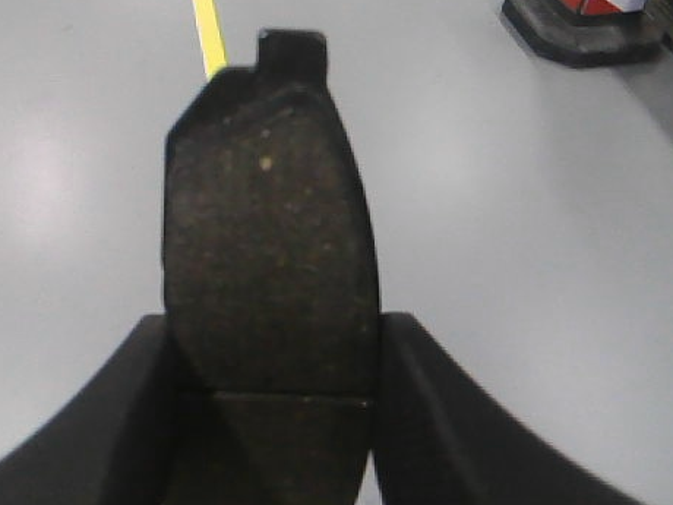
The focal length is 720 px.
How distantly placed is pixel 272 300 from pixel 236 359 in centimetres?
1.4

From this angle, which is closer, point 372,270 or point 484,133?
point 372,270

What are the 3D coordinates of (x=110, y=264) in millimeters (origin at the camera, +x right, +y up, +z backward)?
(-374, -20, -1175)

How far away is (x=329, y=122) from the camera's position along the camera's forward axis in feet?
0.451

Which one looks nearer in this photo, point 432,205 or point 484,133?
point 432,205

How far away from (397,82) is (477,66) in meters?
0.233

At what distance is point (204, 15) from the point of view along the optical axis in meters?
1.875

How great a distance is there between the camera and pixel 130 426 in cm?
8.4

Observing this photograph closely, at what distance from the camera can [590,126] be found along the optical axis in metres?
1.738

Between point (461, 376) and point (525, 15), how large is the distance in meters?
2.017

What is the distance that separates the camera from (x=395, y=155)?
1595mm

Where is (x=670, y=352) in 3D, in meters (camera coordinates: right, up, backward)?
(0.581, -0.170, -1.345)

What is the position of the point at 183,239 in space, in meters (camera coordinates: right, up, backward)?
(-0.020, 0.002, -0.091)

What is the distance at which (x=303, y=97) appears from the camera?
0.444 feet

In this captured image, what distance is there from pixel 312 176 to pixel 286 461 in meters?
0.055

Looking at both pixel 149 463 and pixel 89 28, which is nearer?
pixel 149 463

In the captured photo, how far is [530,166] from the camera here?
1.623 meters

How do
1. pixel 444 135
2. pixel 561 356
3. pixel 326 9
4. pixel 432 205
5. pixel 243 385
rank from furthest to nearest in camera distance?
pixel 326 9
pixel 444 135
pixel 432 205
pixel 561 356
pixel 243 385

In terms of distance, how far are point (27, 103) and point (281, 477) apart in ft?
5.364

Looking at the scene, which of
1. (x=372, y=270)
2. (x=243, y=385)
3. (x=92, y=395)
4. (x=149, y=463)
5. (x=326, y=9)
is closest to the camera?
(x=92, y=395)

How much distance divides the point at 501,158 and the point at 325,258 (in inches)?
60.79

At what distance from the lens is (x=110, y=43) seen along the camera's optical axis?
1.754m

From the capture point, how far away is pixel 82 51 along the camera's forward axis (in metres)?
1.714
